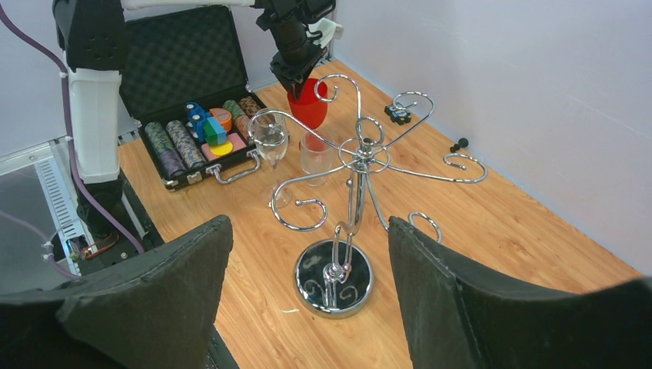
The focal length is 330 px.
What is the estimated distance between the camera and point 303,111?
705mm

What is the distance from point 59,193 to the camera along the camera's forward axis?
67.0cm

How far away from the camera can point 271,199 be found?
0.693 meters

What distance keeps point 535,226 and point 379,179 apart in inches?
13.77

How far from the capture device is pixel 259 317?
21.64 inches

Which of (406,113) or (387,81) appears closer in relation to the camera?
(406,113)

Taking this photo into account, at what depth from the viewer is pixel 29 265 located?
57.5 centimetres

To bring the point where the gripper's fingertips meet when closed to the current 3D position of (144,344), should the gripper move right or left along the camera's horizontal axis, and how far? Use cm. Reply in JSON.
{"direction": "left", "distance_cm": 3.6}

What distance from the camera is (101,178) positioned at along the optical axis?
0.516m

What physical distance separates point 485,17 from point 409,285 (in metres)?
0.743

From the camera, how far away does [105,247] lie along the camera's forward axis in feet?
1.952

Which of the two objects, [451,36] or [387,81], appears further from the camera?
[387,81]

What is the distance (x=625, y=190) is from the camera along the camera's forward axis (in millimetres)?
615

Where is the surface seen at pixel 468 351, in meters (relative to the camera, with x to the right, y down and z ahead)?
(0.030, 0.035, 0.067)

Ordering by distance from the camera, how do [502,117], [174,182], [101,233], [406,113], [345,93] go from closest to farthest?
[101,233]
[174,182]
[502,117]
[406,113]
[345,93]

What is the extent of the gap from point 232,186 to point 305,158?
0.559 feet

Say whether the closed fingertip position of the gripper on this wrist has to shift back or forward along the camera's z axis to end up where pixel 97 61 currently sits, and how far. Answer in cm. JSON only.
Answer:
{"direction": "forward", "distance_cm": 25.1}

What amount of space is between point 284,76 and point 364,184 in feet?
1.162

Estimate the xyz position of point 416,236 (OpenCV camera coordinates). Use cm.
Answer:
(3.2, 1.8, 11.1)

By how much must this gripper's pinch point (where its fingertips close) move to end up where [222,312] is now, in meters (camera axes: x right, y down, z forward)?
(-0.162, 0.200, 0.402)

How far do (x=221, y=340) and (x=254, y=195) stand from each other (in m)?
0.292

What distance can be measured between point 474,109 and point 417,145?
6.15 inches

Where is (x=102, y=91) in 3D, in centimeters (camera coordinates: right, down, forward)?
(-29.6, -12.2, 43.9)

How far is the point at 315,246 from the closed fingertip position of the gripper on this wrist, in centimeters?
48.5

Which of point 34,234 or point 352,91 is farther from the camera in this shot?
point 352,91

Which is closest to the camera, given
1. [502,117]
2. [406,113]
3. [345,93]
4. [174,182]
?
[174,182]

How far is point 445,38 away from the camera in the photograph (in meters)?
0.764
